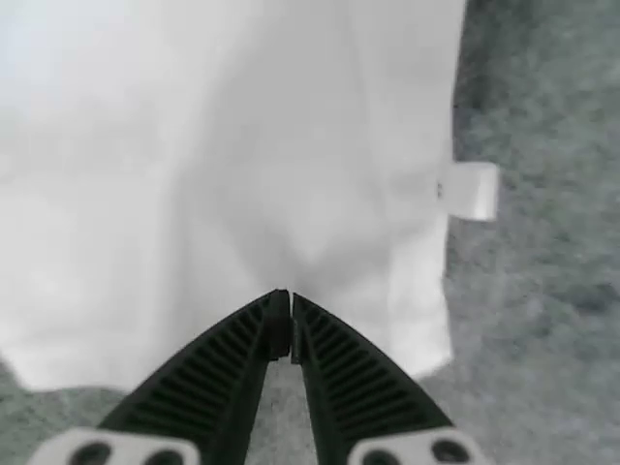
Depth to the small white tag @ (472,190), please.
approximately 5.2 inches

How far off is the surface at (107,362) from whoever took this picture?
approximately 6.9 inches

Along the viewing direction, how far away is the surface at (165,107)?
approximately 5.1 inches

Can you measure the surface at (439,386) to the surface at (311,289)?
approximately 2.7 inches

Depth reading at the surface at (352,167)?
approximately 5.1 inches

